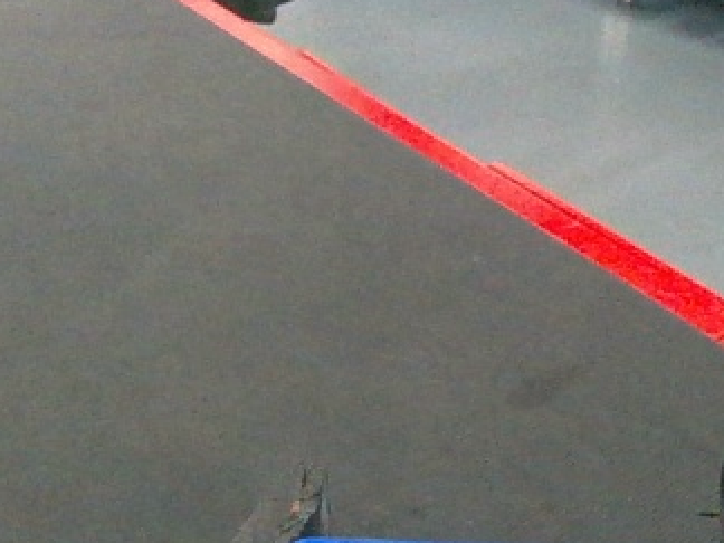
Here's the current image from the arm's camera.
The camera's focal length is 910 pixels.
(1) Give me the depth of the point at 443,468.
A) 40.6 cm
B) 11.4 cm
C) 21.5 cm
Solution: A
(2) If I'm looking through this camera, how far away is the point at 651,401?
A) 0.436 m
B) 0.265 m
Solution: A
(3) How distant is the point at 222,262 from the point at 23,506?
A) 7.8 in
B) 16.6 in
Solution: A
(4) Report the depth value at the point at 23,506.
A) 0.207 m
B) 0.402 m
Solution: B
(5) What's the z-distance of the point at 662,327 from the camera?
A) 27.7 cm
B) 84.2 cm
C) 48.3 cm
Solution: C
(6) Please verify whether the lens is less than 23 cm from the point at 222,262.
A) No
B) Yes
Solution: A
